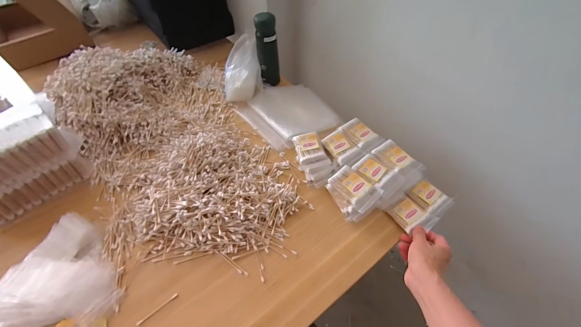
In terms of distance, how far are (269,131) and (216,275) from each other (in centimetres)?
33.8

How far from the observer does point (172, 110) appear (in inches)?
26.55

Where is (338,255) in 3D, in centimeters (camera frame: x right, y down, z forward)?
(8.7, 16.6, 47.3)

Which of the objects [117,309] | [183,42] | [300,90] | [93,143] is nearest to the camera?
[117,309]

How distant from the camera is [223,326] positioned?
0.406m

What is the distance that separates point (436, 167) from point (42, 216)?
909mm

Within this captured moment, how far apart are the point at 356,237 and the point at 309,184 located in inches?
5.54

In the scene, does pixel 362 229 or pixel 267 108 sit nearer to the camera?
pixel 362 229

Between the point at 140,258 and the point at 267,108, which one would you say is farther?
the point at 267,108

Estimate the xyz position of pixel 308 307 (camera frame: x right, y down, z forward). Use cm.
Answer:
(2.9, 23.1, 42.2)

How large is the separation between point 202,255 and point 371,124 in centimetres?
55.2

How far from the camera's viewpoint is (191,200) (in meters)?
0.491

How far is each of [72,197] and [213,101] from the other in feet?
1.272

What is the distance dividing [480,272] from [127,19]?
4.847ft

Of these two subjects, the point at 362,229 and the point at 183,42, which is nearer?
the point at 362,229

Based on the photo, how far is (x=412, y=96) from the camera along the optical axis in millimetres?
674

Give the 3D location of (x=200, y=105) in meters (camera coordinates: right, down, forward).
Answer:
(-0.245, -0.159, 0.714)

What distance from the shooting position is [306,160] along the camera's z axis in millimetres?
536

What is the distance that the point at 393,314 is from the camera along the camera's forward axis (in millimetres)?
787

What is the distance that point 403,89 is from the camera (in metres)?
0.687

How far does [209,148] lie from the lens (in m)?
0.550

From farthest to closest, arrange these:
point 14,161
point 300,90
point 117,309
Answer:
point 300,90 > point 14,161 > point 117,309

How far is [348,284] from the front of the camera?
0.442 meters
